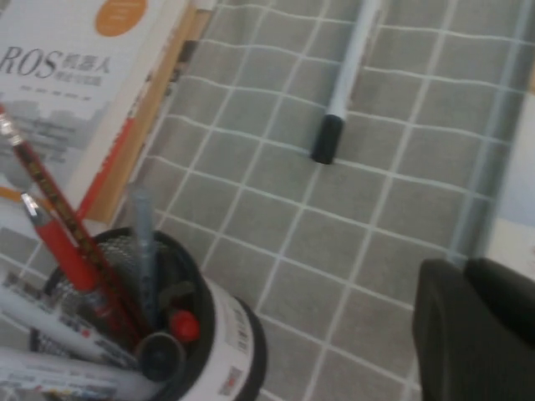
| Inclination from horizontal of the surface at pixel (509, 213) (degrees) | 1 |
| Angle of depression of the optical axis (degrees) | 58 |
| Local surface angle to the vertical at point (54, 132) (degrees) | 89 |
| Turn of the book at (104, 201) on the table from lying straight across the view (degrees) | 72 |
